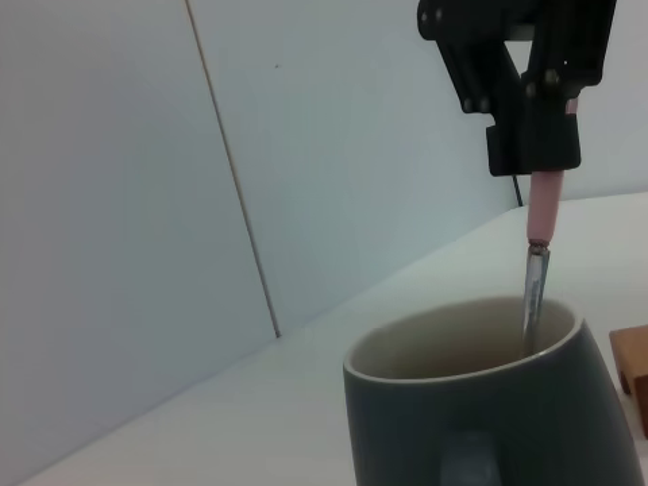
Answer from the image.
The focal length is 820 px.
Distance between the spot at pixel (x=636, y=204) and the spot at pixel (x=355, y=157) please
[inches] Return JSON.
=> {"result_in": 11.4}
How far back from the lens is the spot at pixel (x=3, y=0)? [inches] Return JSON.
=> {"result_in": 19.7}
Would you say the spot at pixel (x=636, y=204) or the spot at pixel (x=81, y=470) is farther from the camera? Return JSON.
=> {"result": "spot at pixel (x=636, y=204)"}
